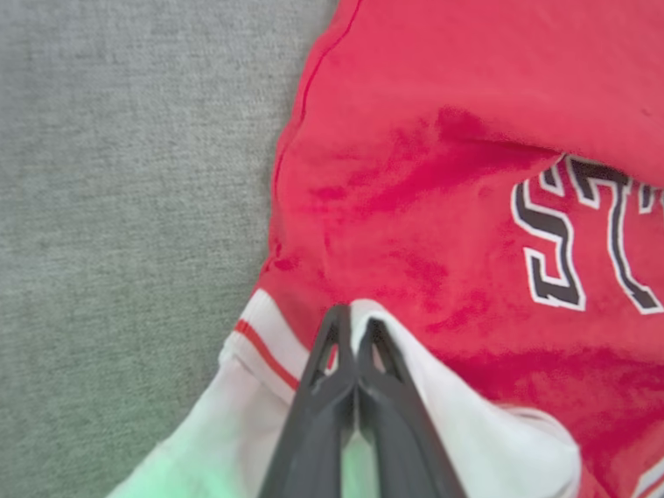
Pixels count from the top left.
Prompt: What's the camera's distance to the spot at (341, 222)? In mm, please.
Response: The camera is 137 mm from the spot at (341, 222).

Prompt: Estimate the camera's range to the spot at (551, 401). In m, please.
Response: Estimated at 0.156 m.

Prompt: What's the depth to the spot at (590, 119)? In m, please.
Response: Its depth is about 0.161 m.

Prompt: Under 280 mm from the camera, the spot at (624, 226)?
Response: yes

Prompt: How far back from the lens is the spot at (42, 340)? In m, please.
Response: About 0.115 m.

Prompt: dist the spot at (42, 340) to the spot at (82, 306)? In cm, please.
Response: Approximately 1.3 cm.

